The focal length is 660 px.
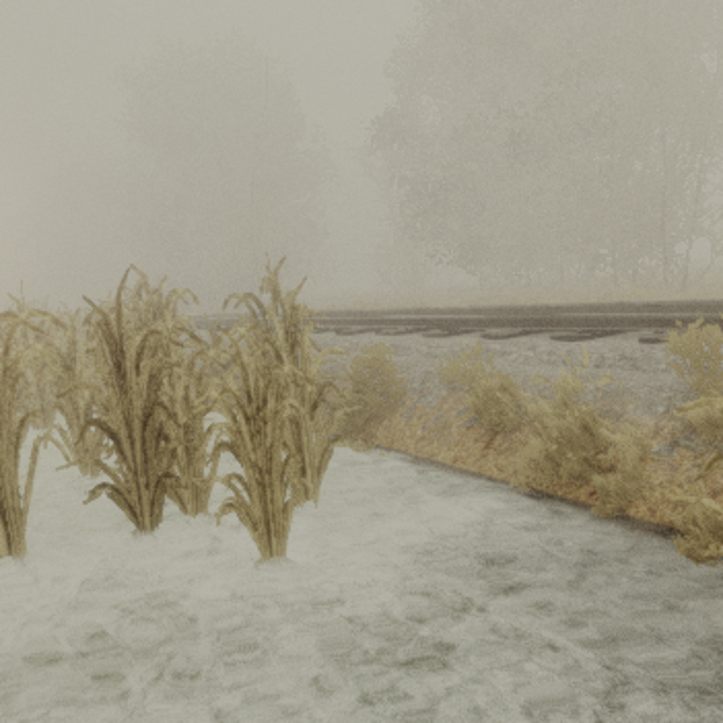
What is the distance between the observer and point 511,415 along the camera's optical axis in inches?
207

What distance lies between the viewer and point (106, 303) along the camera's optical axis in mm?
10973

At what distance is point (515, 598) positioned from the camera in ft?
11.0

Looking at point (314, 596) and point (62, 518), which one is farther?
point (62, 518)

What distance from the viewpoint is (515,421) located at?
17.3 feet

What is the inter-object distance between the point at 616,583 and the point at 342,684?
149cm

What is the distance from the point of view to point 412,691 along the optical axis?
2727 mm

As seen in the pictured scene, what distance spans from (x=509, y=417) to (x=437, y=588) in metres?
2.03

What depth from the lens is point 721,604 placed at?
3.09 m

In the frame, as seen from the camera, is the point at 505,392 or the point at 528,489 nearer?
the point at 528,489

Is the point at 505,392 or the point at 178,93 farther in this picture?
the point at 178,93

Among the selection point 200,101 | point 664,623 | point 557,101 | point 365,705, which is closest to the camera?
point 365,705

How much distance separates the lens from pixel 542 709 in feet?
8.36

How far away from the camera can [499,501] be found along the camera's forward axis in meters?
4.64

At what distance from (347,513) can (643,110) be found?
670 inches

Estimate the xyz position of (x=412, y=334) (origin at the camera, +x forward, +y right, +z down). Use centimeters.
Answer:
(911, 68, -36)

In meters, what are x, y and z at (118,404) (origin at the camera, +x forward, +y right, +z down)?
(4.32, -1.63, 0.29)

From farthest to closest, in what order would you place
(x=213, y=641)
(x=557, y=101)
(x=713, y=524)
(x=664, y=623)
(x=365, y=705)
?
(x=557, y=101), (x=713, y=524), (x=213, y=641), (x=664, y=623), (x=365, y=705)

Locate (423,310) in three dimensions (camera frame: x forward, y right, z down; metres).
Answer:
(11.48, 1.04, -0.89)

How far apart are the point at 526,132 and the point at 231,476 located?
61.3 ft

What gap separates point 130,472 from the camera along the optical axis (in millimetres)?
4352
